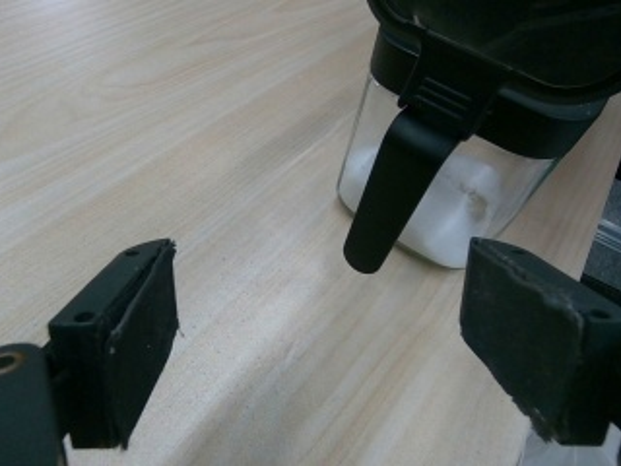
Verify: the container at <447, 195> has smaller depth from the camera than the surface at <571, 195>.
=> Yes
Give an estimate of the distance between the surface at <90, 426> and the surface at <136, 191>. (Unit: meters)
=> About 0.141 m apart.
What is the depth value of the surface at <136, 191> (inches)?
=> Depth: 7.4 in.
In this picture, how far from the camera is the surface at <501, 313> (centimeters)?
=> Looks like 8.8 cm.
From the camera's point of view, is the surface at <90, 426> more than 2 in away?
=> Yes
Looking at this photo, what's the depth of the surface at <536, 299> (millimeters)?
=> The surface at <536, 299> sits about 78 mm away.
